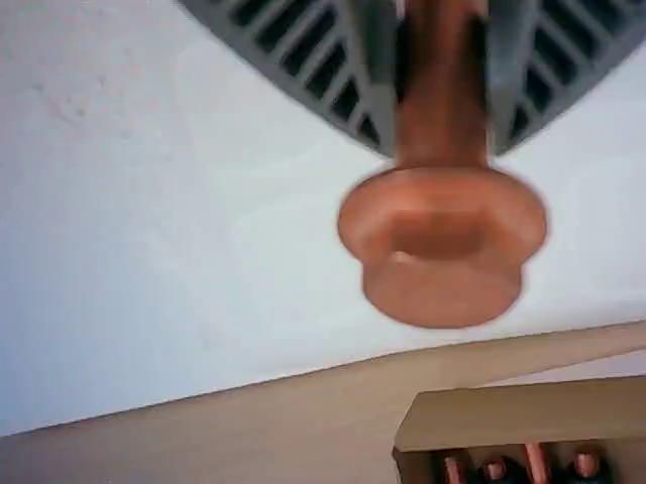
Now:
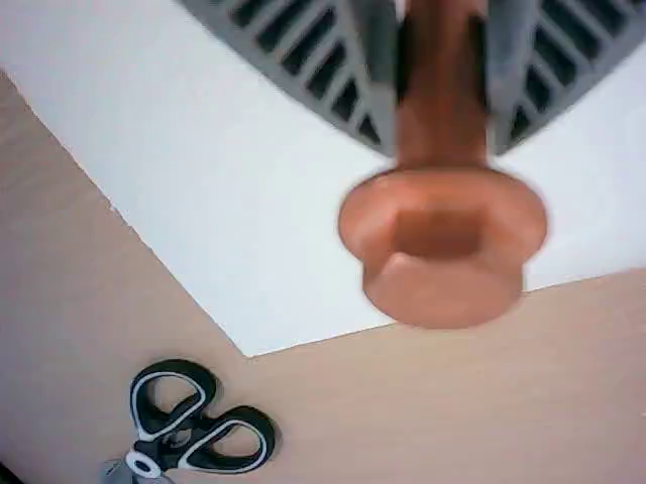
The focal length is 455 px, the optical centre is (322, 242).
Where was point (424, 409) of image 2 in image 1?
[511, 378]
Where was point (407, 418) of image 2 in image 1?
[493, 380]
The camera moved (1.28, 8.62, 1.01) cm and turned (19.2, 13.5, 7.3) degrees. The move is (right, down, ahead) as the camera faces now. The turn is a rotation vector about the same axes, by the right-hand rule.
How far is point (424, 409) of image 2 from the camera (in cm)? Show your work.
Same point in image 1: (511, 378)
Lens distortion: small
Without the rotation = (511, 378) rotated by (-19.2, -13.5, -7.3) degrees = (441, 528)
Shift in y = 528 - 409 = 119 px
Pixels from centre = 528 - 242 = 286 px
Depth = (focal length × move down - pixels from centre × move ahead) / shift = (455 × 8.62 - 286 × 1.01) / 119 = (3922.1 - 288.86) / 119 = 3633.24 / 119 = 30.5 cm
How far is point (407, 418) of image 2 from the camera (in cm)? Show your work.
Same point in image 1: (493, 380)
Lens distortion: small
Without the rotation = (493, 380) rotated by (-19.2, -13.5, -7.3) degrees = (423, 536)
Shift in y = 536 - 418 = 118 px
Pixels from centre = 536 - 242 = 294 px
Depth = (focal length × move down - pixels from centre × move ahead) / shift = (455 × 8.62 - 294 × 1.01) / 118 = (3922.1 - 296.94) / 118 = 3625.16 / 118 = 30.7 cm
